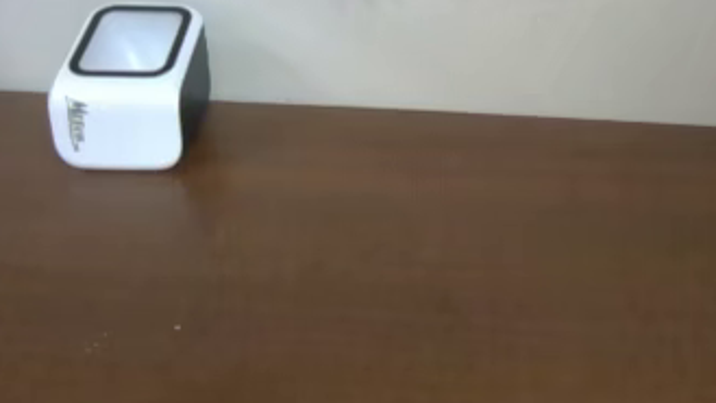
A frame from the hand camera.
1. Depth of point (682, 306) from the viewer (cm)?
It's roughly 37.7 centimetres from the lens.
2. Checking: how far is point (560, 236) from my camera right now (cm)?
I'd say 44.2 centimetres.
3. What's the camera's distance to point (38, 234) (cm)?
46.6 centimetres from the camera.
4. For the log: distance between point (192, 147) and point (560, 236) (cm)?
29.3 centimetres or so.
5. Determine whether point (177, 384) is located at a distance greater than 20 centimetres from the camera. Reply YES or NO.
YES
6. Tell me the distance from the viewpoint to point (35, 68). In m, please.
That's 0.666 metres.
